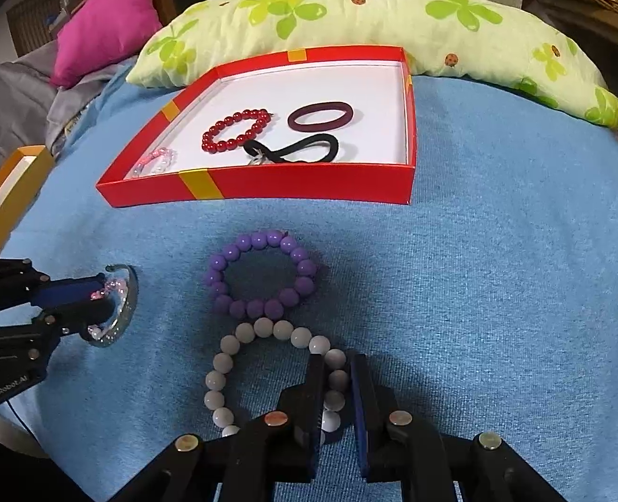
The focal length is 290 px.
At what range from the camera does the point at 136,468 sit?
0.331 feet

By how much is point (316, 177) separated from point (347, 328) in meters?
0.09

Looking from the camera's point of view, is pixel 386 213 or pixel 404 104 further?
pixel 404 104

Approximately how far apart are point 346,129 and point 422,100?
0.370 feet

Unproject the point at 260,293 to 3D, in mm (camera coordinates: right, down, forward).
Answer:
(-25, 22, 149)

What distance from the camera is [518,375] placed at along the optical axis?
0.10 meters

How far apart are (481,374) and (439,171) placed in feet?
0.46

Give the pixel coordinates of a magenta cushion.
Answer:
(102,20)

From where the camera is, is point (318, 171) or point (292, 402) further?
point (318, 171)

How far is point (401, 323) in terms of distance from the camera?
0.418 ft

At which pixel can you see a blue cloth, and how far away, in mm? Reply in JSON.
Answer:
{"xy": [494, 285], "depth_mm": 130}

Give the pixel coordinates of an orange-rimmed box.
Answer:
(3, 190)

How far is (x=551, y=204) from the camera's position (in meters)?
0.16

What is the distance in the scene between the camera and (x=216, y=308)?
146mm

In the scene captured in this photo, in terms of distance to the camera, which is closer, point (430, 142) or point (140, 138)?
point (430, 142)

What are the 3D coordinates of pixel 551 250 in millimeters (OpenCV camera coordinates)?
(153, -6, 137)

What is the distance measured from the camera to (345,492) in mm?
87

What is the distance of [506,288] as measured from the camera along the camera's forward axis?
128 mm

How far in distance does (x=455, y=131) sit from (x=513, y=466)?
9.93 inches

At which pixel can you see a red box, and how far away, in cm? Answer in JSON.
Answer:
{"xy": [310, 188], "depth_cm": 17.8}

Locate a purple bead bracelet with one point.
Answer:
(263,275)

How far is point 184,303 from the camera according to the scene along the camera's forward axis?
154 mm

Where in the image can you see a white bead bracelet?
[234,346]
